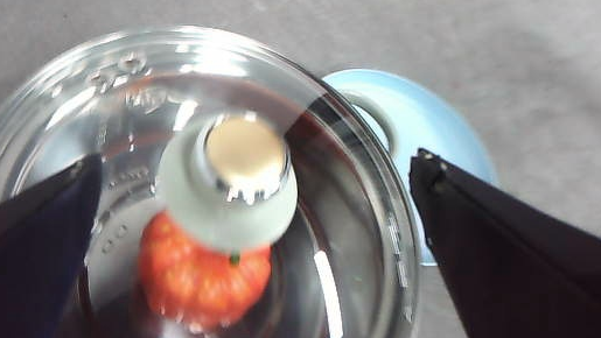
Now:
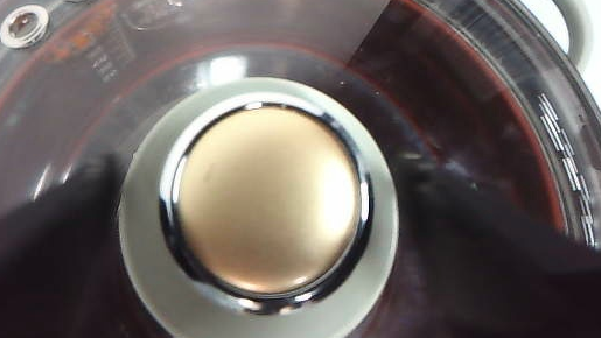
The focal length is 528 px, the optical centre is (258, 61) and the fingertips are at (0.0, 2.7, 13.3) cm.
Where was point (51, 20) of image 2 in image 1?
[114, 81]
